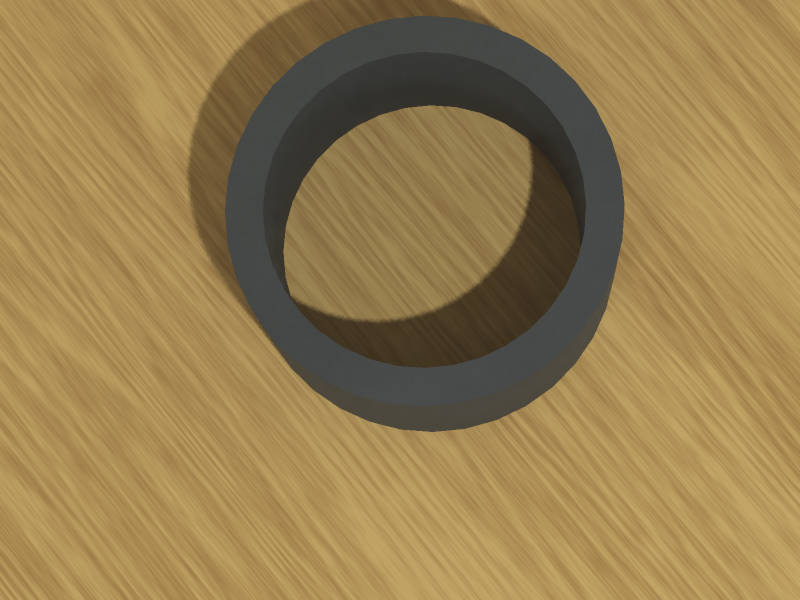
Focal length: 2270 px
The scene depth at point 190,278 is fifty-eight centimetres.
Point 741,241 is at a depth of fifty-eight centimetres.
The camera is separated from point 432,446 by fifty-seven centimetres.
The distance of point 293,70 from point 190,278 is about seven centimetres.
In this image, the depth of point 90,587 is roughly fifty-seven centimetres.
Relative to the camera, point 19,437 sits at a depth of fifty-eight centimetres.
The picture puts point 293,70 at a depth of fifty-four centimetres.
